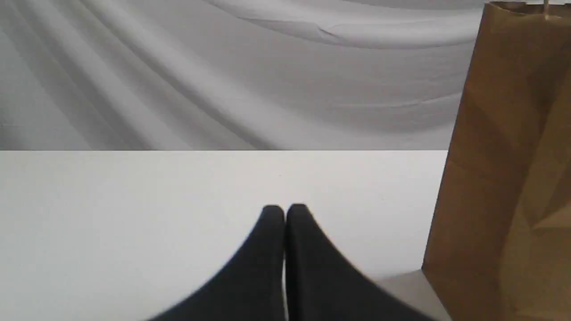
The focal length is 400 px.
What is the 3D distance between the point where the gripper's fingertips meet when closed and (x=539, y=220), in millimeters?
236

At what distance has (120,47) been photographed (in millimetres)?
1096

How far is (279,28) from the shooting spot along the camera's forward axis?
3.588 feet

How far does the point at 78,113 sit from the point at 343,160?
836 mm

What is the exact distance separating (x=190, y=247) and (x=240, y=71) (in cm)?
75.5

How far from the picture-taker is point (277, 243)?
9.1 centimetres

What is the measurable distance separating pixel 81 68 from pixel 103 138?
0.703 ft

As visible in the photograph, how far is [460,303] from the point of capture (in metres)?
0.366

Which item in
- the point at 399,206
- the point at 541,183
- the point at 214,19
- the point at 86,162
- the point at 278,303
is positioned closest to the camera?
the point at 278,303

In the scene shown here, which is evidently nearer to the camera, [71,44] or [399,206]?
[399,206]

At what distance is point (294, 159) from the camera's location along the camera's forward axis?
68.6cm

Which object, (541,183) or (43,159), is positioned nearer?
(541,183)

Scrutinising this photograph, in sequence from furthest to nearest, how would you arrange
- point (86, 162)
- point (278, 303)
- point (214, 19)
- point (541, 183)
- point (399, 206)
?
1. point (214, 19)
2. point (86, 162)
3. point (399, 206)
4. point (541, 183)
5. point (278, 303)

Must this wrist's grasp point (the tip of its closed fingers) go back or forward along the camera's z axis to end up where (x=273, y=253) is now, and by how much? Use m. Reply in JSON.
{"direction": "back", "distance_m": 0.035}

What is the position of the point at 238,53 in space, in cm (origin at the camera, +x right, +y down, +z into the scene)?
(-11.7, -23.4, 112.3)

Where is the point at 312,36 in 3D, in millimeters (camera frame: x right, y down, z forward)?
(89, -278, 1113)

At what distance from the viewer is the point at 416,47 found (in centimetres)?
117.1

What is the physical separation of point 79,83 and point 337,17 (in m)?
0.733

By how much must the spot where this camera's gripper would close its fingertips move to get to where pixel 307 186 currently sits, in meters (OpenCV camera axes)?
(0.038, 0.044, 0.481)

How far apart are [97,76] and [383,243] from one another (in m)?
0.946

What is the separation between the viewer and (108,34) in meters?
1.077

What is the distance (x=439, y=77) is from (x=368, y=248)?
0.922 metres

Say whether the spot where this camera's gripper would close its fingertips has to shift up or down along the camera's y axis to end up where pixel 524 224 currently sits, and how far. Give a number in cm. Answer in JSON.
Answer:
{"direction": "down", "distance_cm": 3.5}

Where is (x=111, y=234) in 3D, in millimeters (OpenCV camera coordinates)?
(-204, 118, 487)

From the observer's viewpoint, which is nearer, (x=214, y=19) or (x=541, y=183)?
(x=541, y=183)

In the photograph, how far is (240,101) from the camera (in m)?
1.199

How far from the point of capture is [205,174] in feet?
2.091
